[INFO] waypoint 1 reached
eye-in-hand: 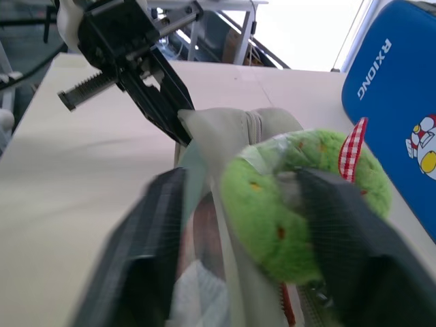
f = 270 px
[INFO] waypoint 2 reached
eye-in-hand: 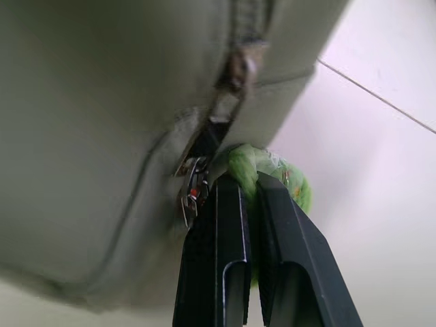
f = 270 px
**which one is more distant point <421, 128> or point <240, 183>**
Point <421, 128>.

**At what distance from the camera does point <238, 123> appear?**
8.2 centimeters.

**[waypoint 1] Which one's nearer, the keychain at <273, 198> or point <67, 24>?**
The keychain at <273, 198>.

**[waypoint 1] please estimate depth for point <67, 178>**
29.9 centimeters.

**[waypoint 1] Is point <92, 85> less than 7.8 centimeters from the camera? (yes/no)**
No.

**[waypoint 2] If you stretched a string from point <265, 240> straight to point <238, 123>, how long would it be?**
3.5 centimeters.

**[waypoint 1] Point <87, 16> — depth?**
16.4 centimeters.

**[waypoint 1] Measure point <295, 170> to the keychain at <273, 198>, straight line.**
1.8 centimeters.

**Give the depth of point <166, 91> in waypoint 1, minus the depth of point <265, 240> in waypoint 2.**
12.0 centimeters.

